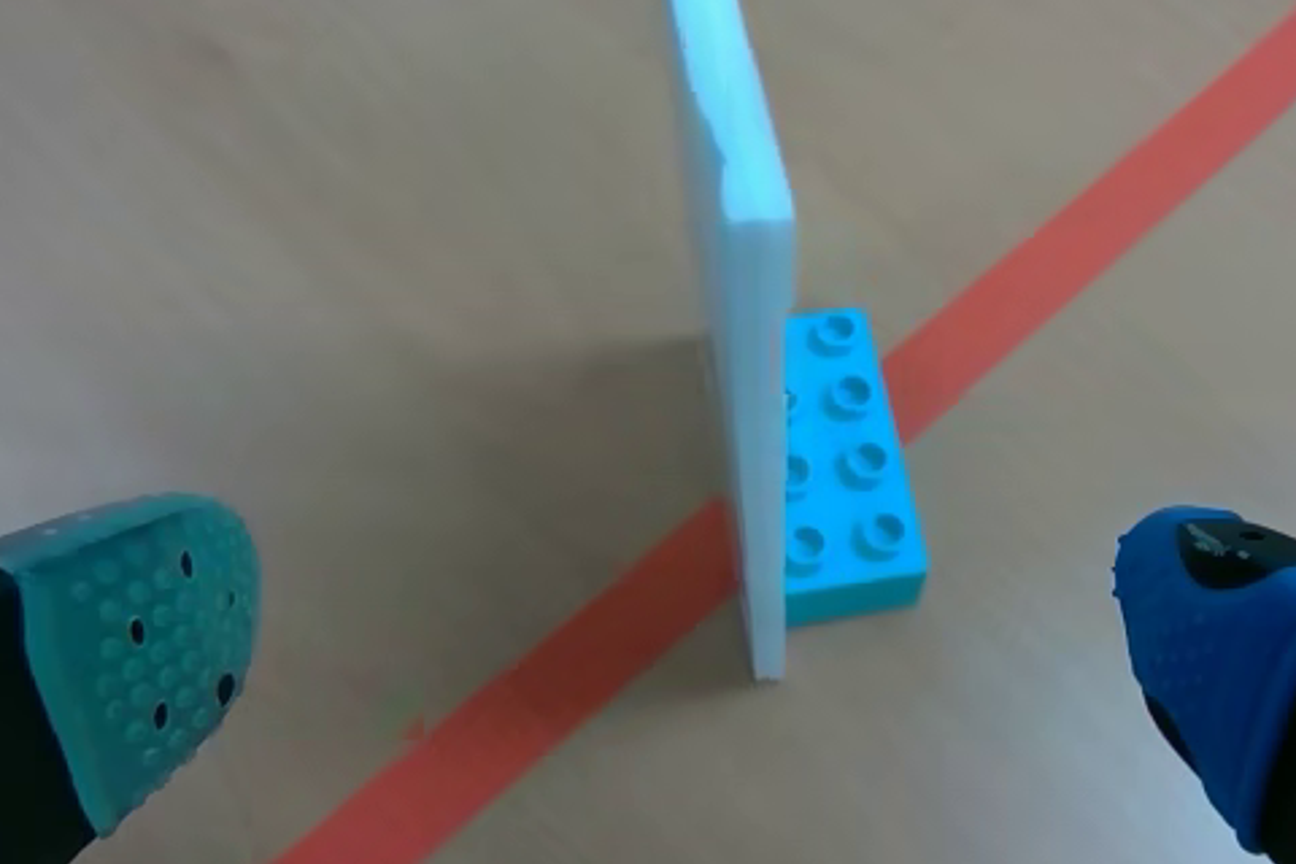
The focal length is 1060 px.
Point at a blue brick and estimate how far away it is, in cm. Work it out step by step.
Location: (857, 549)
Edge pixels: (855, 311), (855, 614)
Apparent span = 614 − 311 = 303 px
True span ≈ 6.5 cm
Distance = focal length × true span / apparent span = 1060 × 6.5 / 303 = 22.7 cm
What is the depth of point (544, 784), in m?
0.218
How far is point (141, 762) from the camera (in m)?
0.094
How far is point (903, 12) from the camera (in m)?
0.302
